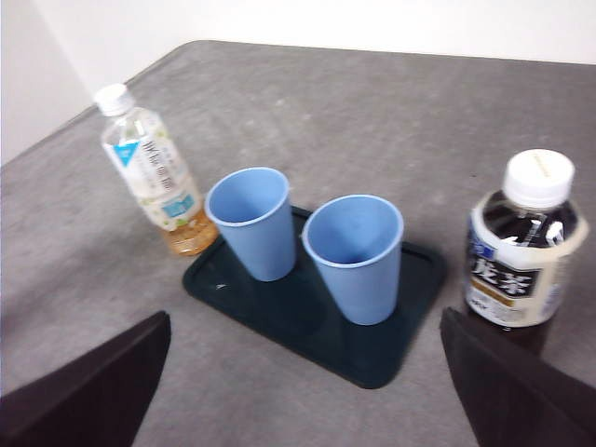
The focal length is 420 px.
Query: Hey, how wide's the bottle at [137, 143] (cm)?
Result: 6.1 centimetres
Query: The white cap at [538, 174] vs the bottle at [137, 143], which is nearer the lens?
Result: the white cap
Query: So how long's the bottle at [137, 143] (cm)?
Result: 20.6 centimetres
